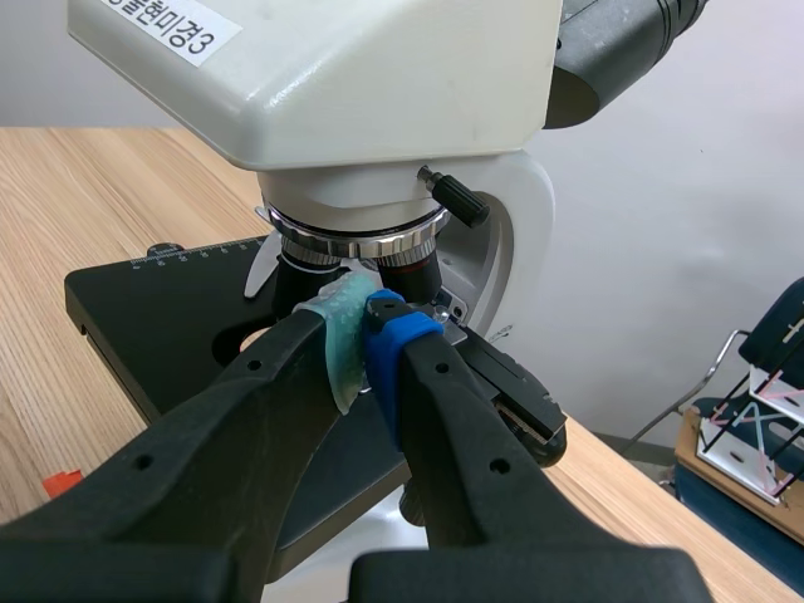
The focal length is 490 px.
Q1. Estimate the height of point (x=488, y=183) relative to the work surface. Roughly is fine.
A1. 26 cm

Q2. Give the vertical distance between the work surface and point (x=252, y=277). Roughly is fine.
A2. 19 cm

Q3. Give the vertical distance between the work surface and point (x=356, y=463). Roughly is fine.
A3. 19 cm

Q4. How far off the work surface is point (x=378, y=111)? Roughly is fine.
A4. 29 cm

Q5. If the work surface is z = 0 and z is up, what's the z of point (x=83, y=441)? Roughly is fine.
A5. 0 cm

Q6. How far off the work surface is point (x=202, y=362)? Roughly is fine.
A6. 19 cm

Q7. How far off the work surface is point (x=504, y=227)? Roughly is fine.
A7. 24 cm

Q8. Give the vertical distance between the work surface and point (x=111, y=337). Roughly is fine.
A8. 19 cm

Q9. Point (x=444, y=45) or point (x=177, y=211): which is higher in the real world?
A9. point (x=444, y=45)

